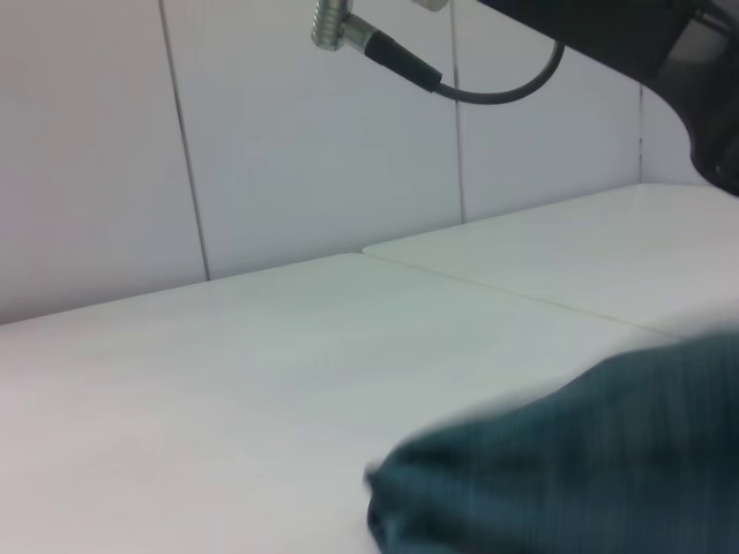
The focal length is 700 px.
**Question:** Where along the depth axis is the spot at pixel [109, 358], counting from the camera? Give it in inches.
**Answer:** Roughly 24.0 inches

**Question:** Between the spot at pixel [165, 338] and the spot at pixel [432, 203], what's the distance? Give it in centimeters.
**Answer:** Roughly 48.7 centimeters

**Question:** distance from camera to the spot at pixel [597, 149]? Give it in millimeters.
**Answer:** Roughly 1173 millimeters

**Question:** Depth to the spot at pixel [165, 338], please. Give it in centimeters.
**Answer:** Roughly 64.9 centimeters

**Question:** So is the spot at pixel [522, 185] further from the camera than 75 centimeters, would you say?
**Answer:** Yep

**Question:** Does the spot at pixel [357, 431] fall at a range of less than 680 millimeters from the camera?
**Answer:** Yep

